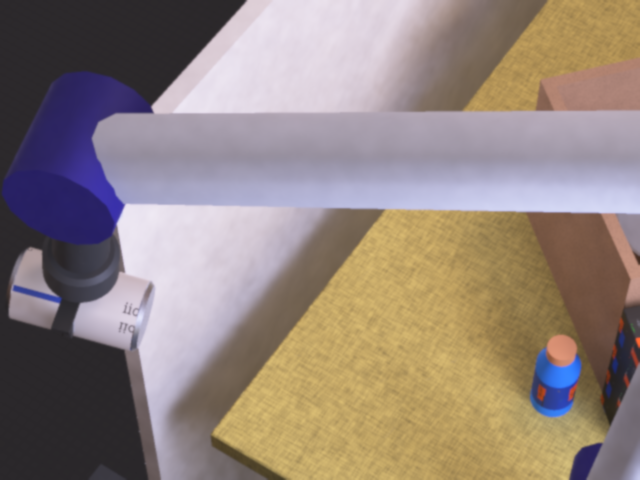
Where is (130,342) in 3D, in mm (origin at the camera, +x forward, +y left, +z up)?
(1575, 168, -91)

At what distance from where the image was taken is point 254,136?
1.296 meters

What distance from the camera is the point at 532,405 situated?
1889 millimetres

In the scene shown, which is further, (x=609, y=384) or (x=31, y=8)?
(x=31, y=8)

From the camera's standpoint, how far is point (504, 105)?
83.56 inches

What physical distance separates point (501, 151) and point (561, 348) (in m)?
0.628

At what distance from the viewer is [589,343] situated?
1.903 metres

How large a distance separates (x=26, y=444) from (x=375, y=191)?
1462 mm

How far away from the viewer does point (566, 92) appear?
186.8 cm

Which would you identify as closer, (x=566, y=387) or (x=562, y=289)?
(x=566, y=387)

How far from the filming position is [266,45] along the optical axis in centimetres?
171.7

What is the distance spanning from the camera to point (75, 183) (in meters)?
1.331

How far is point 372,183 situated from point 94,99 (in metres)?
0.247

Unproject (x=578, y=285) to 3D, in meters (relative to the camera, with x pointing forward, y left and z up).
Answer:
(1.894, -0.275, -0.048)

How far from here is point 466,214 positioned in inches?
80.00

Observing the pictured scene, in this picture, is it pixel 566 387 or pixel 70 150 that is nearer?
pixel 70 150

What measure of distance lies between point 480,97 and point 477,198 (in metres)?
0.909

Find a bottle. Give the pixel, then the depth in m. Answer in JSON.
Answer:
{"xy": [555, 377], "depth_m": 1.820}
